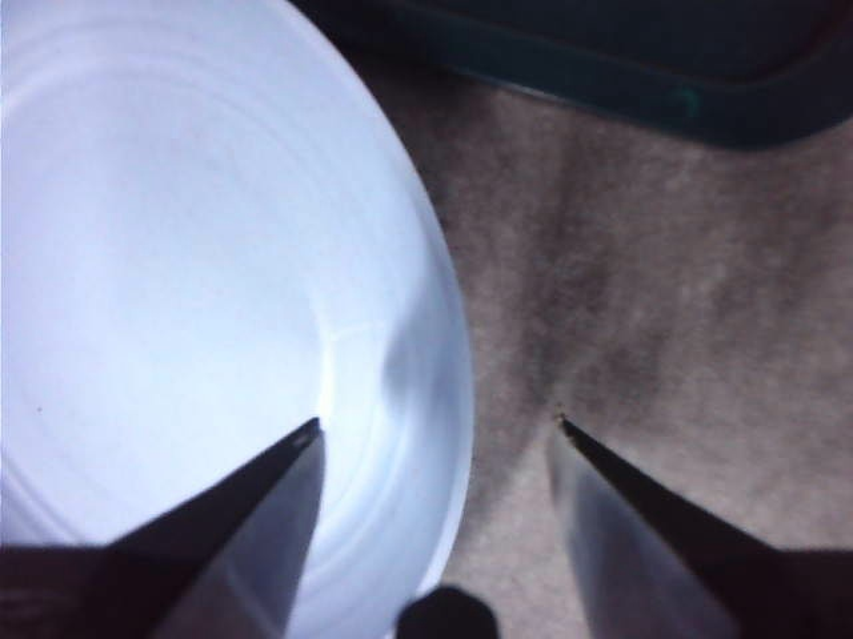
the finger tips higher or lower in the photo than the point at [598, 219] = Lower
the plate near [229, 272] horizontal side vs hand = Left
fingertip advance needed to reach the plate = 1.7 inches
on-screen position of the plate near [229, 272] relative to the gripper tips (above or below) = Above
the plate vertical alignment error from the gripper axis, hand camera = Up 1.1 inches
